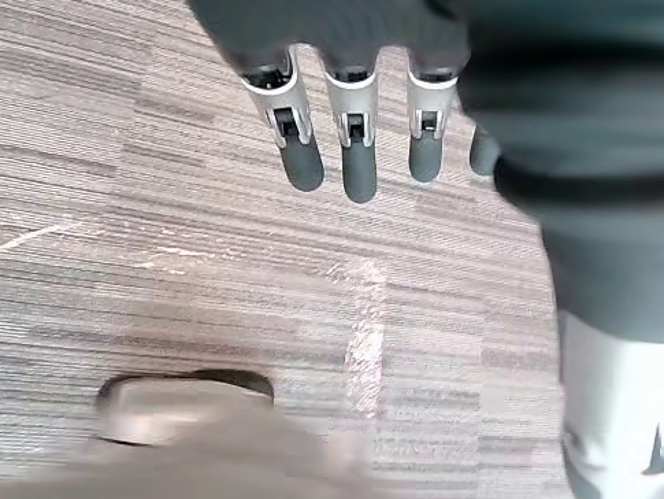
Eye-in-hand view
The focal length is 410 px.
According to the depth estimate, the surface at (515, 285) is 25.6 inches from the camera.
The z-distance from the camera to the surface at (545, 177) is 2.4 inches.
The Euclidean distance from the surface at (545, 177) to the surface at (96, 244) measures 22.2 inches.
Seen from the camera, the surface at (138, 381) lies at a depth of 20.0 inches.
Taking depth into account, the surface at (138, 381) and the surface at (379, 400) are 11.8 inches apart.
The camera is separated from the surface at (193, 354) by 20.9 inches.
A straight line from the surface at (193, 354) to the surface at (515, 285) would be 19.3 inches long.
